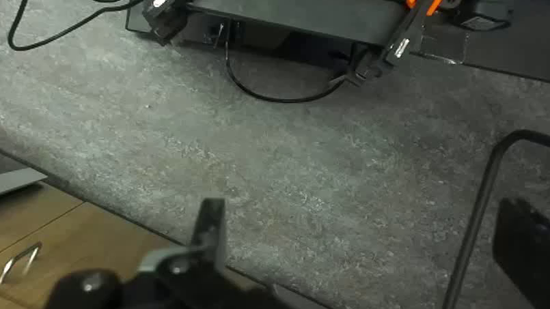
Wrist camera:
(1) How far does the camera sit from the surface at 368,243?
A. 1.95 meters
B. 1.30 meters
Solution: B
(2) Say the depth of the surface at 247,249.
A. 1.26 meters
B. 4.20 meters
C. 0.69 meters
D. 2.30 meters
Solution: A
(3) is the surface at 448,24 further away than 0.29 meters from cam
A. No
B. Yes
Solution: B
(4) Is the surface at 310,71 in excess of 0.5 meters from the lens?
A. No
B. Yes
Solution: B
(5) Roughly how far is the surface at 310,71 from the surface at 247,249 in the actual scene?
A. 0.25 meters
B. 0.89 meters
C. 0.47 meters
D. 1.68 meters
Solution: C
(6) How far away does the surface at 339,298 sit from the point where this was shot?
A. 0.57 meters
B. 1.30 meters
C. 0.86 meters
Solution: B
